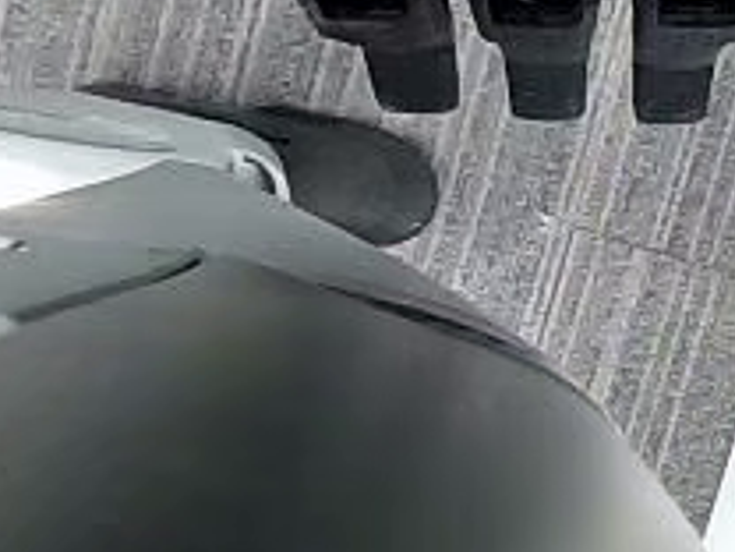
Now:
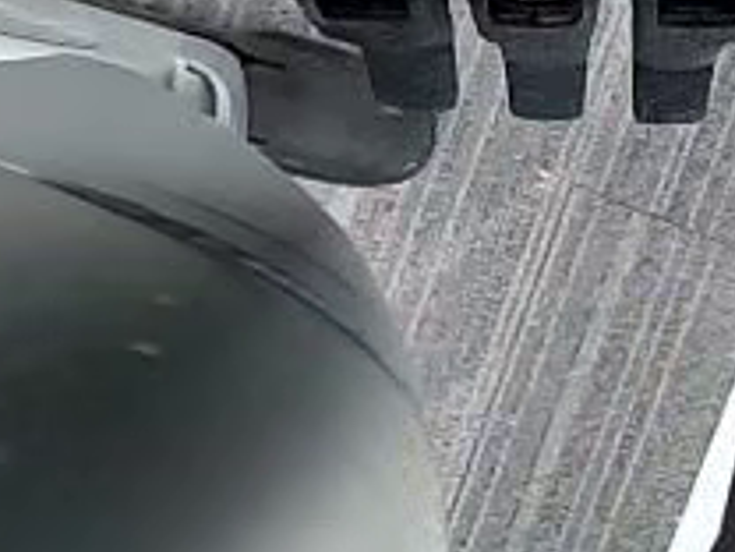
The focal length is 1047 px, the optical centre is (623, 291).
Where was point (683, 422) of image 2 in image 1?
[697, 448]
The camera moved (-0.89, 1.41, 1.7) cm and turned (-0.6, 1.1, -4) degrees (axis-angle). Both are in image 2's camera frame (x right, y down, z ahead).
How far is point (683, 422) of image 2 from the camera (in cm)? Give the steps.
Match in image 1: (697, 448)
Lens distortion: small
With the camera's turn undone = (697, 448) rotated by (0.6, -1.1, 4) degrees = (666, 441)
Parallax in y = 441 - 422 = 19 px
Pixels from centre = 441 - 291 = 150 px
Depth = (focal length * move down - pixels from centre * move ahead) / parallax = (1047 * 1.41 - 150 * 1.7) / 19 = (1476.27 - 255) / 19 = 1221.27 / 19 = 64.3 cm
